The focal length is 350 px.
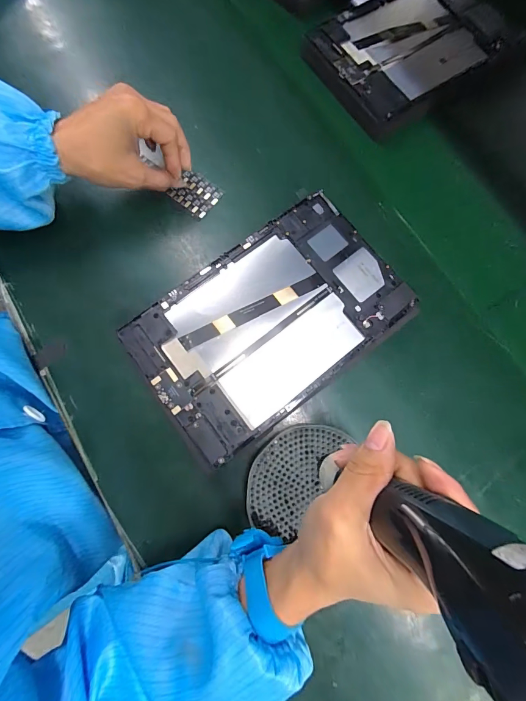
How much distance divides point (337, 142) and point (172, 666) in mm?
493

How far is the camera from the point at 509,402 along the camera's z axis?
1.091 ft

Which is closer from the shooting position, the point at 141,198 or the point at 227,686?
the point at 227,686

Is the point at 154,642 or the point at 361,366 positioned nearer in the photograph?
the point at 154,642

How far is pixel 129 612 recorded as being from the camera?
263 mm

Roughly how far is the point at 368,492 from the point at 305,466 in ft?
0.447

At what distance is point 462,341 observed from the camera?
1.138 feet

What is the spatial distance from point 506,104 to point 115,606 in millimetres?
760

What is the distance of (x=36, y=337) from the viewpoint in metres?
0.336

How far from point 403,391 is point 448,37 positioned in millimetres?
422

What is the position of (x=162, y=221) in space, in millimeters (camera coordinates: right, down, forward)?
(-106, -137, 356)

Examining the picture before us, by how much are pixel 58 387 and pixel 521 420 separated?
430 millimetres

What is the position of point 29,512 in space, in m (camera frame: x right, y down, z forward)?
(-0.178, 0.121, 0.279)

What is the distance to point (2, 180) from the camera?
263 mm

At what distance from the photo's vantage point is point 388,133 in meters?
0.375

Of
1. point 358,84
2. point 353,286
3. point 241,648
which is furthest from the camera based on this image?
point 358,84

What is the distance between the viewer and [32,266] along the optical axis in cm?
34.6

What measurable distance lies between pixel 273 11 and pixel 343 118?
0.162 meters

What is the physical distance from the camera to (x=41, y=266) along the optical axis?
0.348 meters

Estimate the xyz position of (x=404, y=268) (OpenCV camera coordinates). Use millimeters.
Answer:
(147, -88, 355)

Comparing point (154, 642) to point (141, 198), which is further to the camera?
point (141, 198)

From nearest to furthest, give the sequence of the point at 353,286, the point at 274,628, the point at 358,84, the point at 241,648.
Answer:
the point at 241,648 → the point at 274,628 → the point at 353,286 → the point at 358,84

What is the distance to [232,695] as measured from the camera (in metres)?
0.212
